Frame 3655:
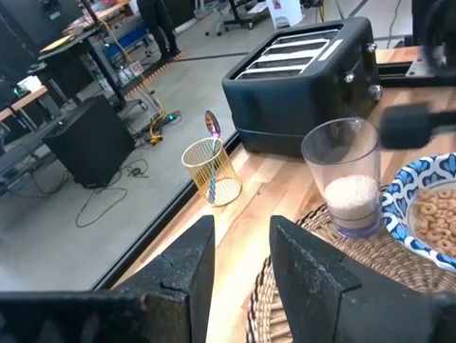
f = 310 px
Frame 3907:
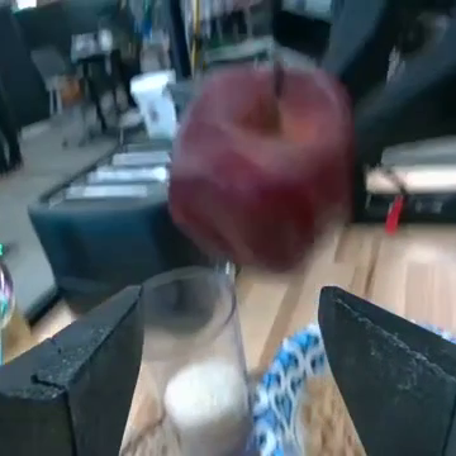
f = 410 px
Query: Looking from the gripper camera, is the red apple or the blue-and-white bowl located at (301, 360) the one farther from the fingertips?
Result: the blue-and-white bowl
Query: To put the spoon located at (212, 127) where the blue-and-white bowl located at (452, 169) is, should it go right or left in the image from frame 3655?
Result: right
